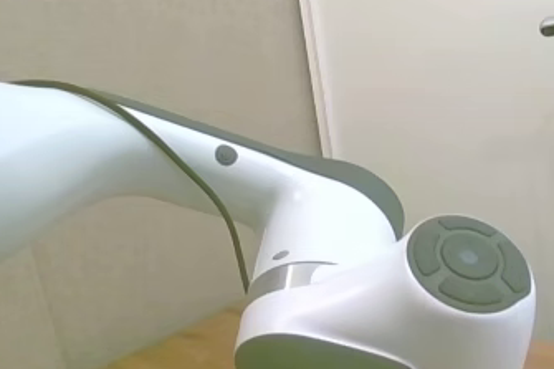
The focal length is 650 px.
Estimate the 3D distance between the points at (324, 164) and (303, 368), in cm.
15.0
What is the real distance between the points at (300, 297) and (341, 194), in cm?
8.9
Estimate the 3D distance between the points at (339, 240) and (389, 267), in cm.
5.6
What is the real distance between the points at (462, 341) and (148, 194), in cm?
22.6
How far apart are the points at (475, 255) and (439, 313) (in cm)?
3.9
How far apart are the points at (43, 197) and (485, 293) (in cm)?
23.4
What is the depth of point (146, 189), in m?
0.42
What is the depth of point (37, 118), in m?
0.34
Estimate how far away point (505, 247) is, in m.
0.36
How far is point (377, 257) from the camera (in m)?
0.36
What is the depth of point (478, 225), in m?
0.37
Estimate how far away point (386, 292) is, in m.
0.35
